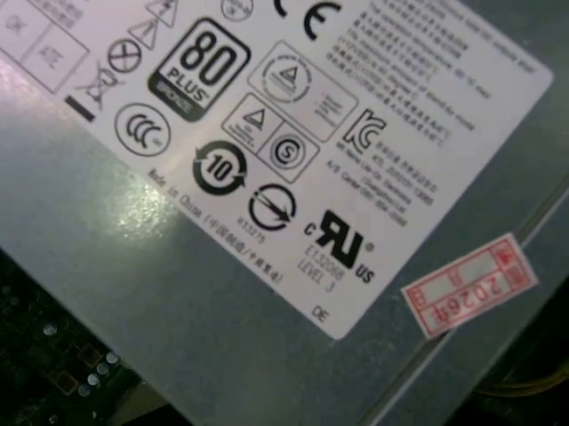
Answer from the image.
Prompt: camera to the grey power supply at (179, 311) longer than camera to the point at (498, 379)?
(A) No (B) Yes
Response: (A) No

Prompt: how far away is the point at (22, 402) from the camera in this shot
(A) 18.6 cm (B) 5.0 cm (C) 2.6 cm (D) 9.6 cm
Response: (A) 18.6 cm

Prompt: Which has the lower depth value, the point at (478, 318) or the point at (34, 374)?
(A) the point at (34, 374) (B) the point at (478, 318)
Response: (B) the point at (478, 318)

